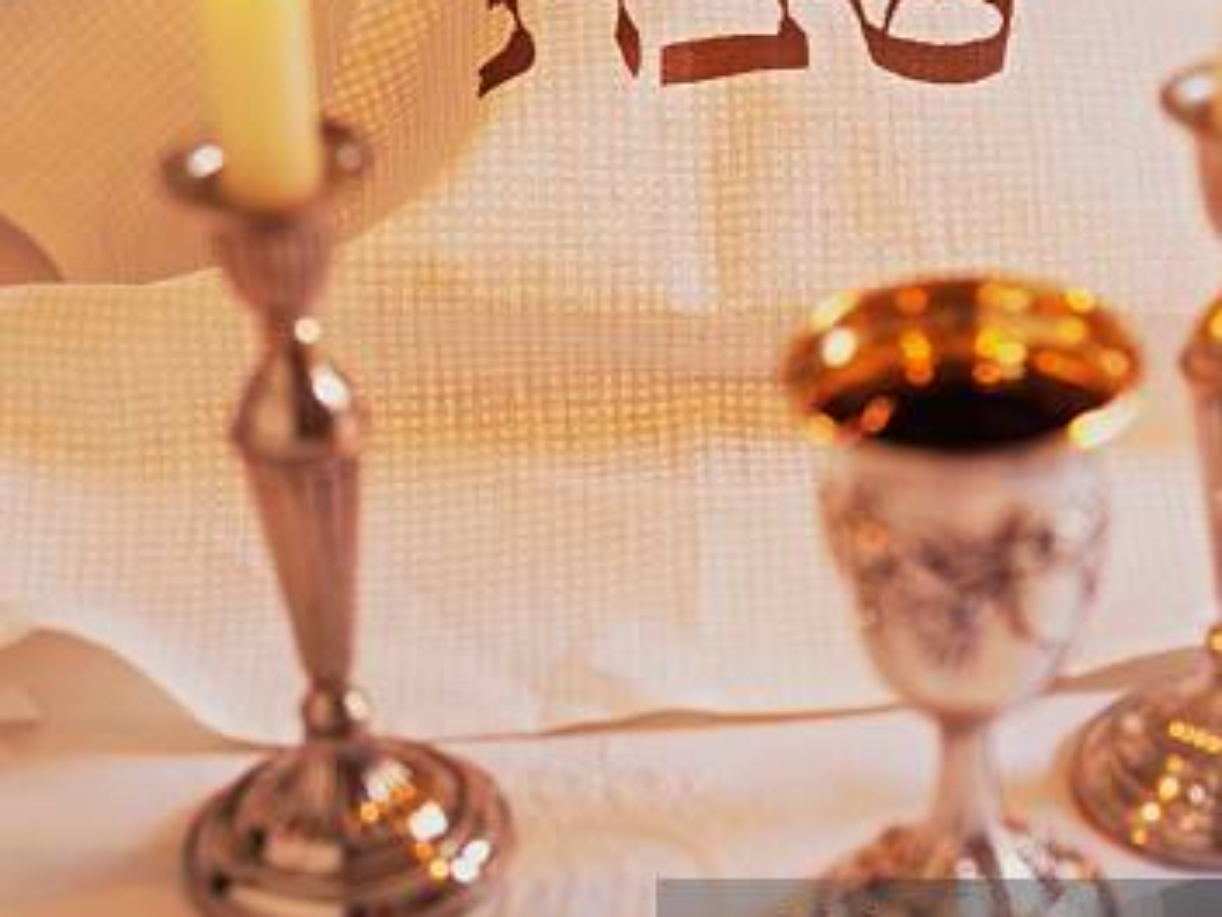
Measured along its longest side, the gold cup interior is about 7.6cm.
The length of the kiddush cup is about 13.6cm.
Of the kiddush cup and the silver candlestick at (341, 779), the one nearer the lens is the kiddush cup.
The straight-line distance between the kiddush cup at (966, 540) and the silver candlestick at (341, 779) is 21.1cm.
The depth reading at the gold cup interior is 92.7cm.
